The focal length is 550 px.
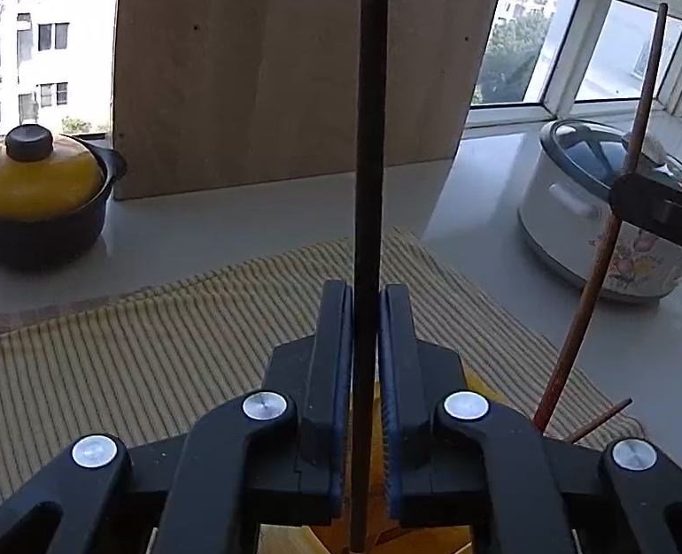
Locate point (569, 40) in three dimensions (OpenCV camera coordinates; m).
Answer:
(0.504, -0.501, 1.039)

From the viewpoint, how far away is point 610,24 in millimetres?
1119

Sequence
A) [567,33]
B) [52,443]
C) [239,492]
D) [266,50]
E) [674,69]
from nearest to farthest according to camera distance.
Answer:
[239,492] → [52,443] → [266,50] → [567,33] → [674,69]

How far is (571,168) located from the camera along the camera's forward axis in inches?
23.23

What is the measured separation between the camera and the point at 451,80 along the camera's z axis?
77.4 centimetres

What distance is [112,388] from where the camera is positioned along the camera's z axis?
414 millimetres

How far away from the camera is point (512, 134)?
1.028 metres

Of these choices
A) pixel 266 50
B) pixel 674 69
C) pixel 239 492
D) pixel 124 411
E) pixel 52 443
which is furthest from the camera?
pixel 674 69

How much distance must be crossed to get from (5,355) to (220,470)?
16.79 inches

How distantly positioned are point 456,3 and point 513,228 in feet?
1.093

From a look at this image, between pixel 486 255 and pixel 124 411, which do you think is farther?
pixel 486 255

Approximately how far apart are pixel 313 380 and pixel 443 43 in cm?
73.6

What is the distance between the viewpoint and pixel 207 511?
0.064 m

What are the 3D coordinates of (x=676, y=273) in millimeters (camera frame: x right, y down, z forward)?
(425, 15, 607)

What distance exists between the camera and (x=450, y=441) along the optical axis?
0.081 metres

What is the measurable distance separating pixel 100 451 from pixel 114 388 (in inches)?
14.99

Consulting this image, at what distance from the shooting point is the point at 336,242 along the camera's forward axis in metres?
0.625

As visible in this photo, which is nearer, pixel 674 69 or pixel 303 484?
pixel 303 484

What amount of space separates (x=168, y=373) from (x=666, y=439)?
1.609 feet

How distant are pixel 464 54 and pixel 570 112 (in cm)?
53.4

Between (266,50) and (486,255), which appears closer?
(266,50)

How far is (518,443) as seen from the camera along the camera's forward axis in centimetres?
7.6

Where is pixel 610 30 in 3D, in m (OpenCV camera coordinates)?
(0.674, -0.583, 1.133)
